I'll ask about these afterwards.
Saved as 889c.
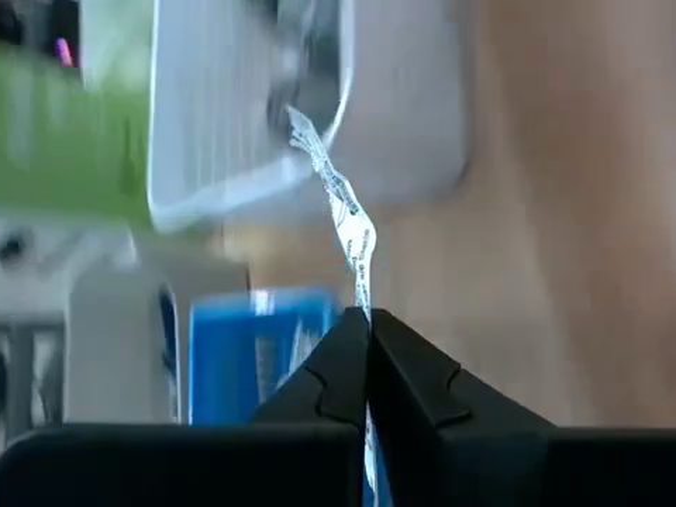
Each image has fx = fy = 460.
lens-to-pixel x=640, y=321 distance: 149 millimetres
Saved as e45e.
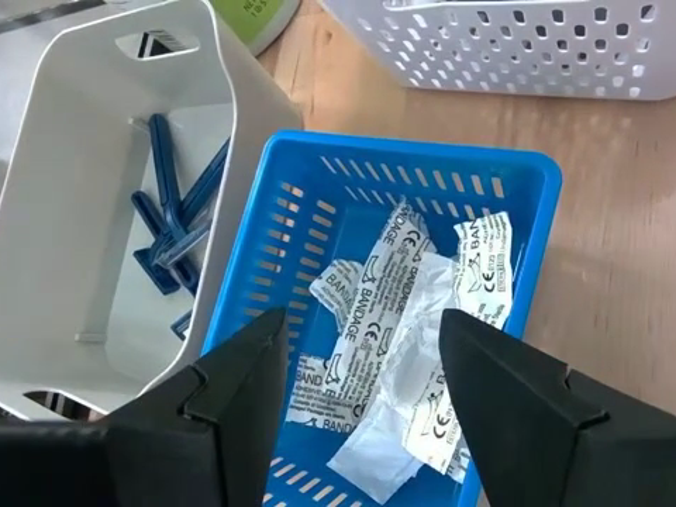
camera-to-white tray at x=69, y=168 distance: 269 millimetres
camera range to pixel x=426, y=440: 156 millimetres
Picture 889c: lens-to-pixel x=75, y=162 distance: 276 millimetres
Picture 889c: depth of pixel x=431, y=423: 61 millimetres
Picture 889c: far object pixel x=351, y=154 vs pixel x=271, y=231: pixel x=271, y=231
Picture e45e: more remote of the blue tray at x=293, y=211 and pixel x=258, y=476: the blue tray at x=293, y=211
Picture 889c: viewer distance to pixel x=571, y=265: 166 millimetres
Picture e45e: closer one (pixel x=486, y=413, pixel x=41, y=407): pixel x=486, y=413
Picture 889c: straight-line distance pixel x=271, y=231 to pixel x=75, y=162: 128 millimetres
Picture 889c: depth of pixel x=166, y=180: 239 millimetres
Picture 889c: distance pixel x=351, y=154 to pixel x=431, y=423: 102 millimetres
